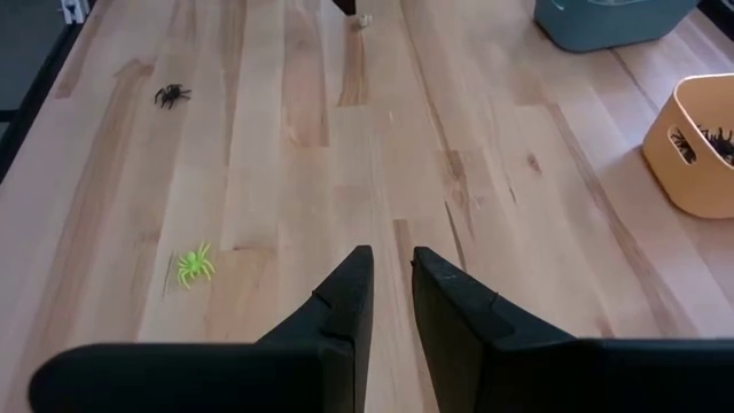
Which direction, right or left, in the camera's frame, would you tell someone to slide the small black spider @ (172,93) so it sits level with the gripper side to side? Right.
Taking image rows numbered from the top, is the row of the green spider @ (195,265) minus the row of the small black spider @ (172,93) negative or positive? Positive.
